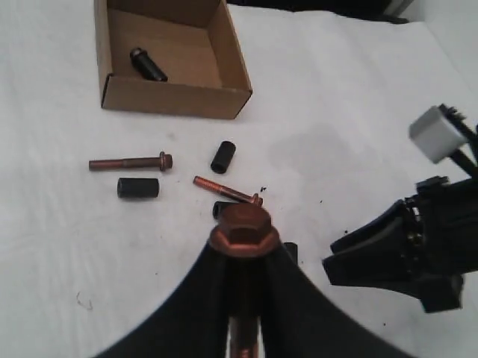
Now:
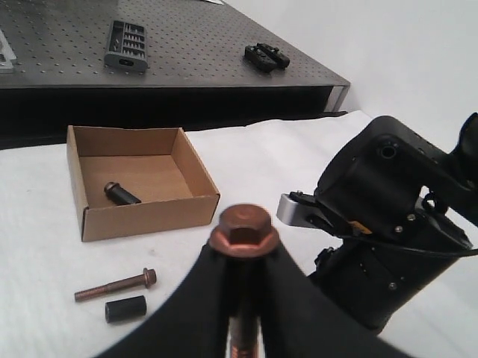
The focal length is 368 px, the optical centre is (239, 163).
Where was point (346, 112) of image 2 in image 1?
[407, 20]
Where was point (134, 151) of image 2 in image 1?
[168, 15]
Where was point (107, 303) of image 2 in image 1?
[120, 179]
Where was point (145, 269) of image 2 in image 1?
[162, 153]
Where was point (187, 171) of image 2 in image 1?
[222, 54]
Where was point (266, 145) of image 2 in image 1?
[311, 42]
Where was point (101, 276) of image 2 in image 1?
[117, 148]
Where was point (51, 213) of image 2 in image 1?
[72, 68]
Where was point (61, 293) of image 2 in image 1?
[76, 157]
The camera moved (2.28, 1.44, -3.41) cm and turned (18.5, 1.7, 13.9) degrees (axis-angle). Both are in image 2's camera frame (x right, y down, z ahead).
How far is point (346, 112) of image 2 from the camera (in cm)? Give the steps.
In image 1: (407, 20)
Lens distortion: small
With the camera's turn undone = (407, 20) rotated by (-18.5, -1.7, -13.9) degrees = (359, 114)
Shift in x = 359 − 346 = 13 px
Pixels from centre = 359 − 239 = 120 px
Depth = (focal length × move right − pixels from centre × move ahead) / shift = (368 × 2.28 − 120 × (-3.41)) / 13 = (839.04 − (-409.2)) / 13 = 1248.24 / 13 = 96.0 cm
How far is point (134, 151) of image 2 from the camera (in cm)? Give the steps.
In image 1: (168, 15)
Lens distortion: small
With the camera's turn undone = (168, 15) rotated by (-18.5, -1.7, -13.9) degrees = (144, 160)
Shift in x = 144 − 134 = 10 px
Pixels from centre = 144 − 239 = -95 px
Depth = (focal length × move right − pixels from centre × move ahead) / shift = (368 × 2.28 − (-95) × (-3.41)) / 10 = (839.04 − 323.95) / 10 = 515.09 / 10 = 51.5 cm
